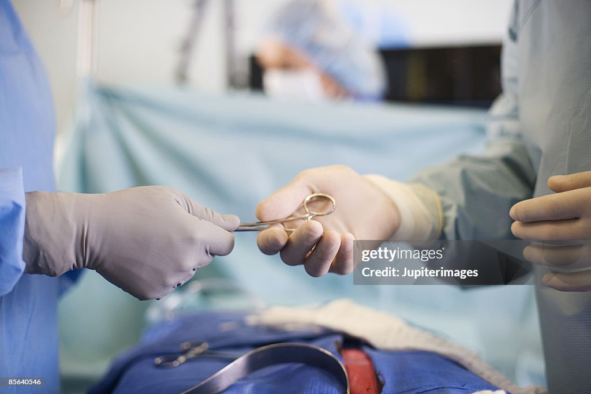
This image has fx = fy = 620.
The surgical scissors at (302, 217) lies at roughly 57.2 centimeters from the camera.
